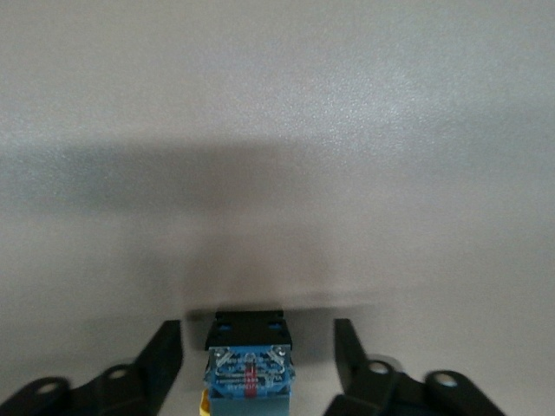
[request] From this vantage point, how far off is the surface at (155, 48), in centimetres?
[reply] About 13.2 centimeters.
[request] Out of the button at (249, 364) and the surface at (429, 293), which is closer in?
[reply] The button at (249, 364).
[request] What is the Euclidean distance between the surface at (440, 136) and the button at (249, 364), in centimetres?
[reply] About 12.3 centimeters.
